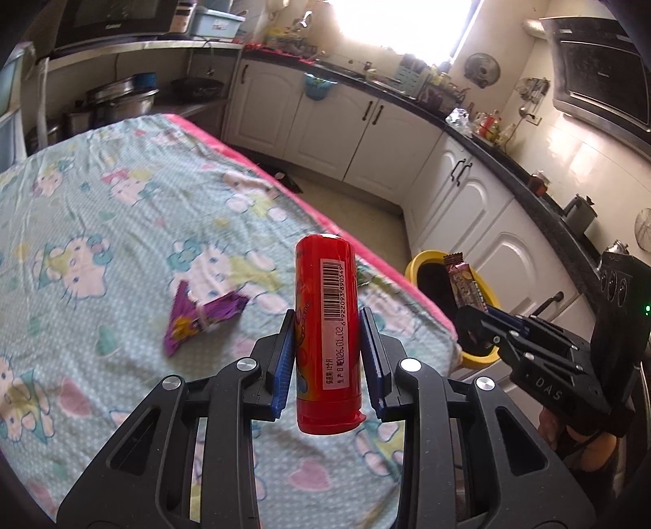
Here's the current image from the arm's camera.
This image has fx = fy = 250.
As the crow flies, the brown candy-bar wrapper seen at (466, 291) to the red tube seen at (328, 390) is 14.1 cm.
For the red tube, the width is 2.7 cm.
The camera depth at the brown candy-bar wrapper is 17.5 cm.
